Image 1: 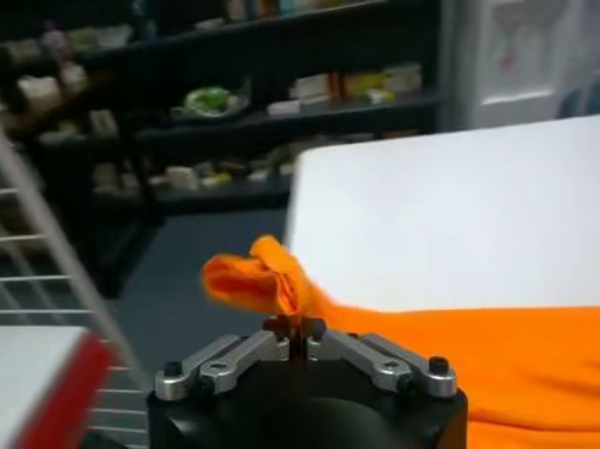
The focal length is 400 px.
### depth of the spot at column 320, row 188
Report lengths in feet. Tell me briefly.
Estimated at 1.7 ft.

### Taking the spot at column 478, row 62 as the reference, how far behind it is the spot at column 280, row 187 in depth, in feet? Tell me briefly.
About 1.4 ft.

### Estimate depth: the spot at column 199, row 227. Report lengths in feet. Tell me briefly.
Roughly 6.5 ft from the viewpoint.

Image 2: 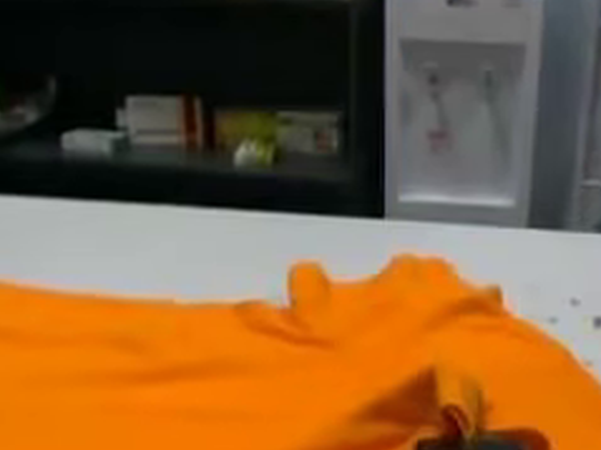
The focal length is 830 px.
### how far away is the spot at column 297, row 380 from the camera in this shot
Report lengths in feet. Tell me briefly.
Its depth is about 1.5 ft.

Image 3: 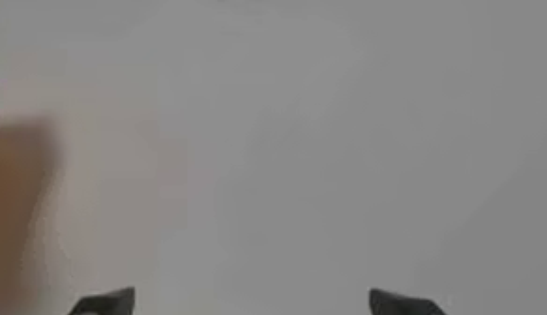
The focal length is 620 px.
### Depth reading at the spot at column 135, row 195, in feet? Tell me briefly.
Roughly 1.2 ft from the viewpoint.

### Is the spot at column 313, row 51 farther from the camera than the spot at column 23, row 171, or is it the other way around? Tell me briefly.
The spot at column 313, row 51 is farther.

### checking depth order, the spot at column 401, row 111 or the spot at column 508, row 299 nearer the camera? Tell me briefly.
The spot at column 508, row 299, I think.

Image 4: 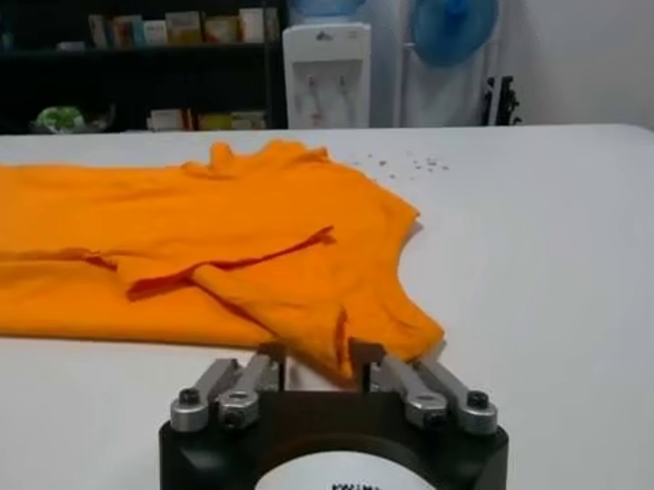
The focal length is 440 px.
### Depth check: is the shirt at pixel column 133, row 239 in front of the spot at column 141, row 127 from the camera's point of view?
yep

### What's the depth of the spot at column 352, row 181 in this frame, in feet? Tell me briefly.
Somewhere near 1.5 ft.

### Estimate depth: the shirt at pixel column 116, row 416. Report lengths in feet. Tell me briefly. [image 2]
That's 1.5 ft.

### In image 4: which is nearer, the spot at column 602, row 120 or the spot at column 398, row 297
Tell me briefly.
Going with the spot at column 398, row 297.

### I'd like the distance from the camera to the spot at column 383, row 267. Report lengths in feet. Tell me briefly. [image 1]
Roughly 1.3 ft from the viewpoint.

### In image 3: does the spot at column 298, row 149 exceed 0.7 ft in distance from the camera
yep

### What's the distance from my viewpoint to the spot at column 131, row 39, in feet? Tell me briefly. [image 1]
It's about 5.5 ft away.

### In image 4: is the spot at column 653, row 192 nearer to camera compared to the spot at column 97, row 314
nope

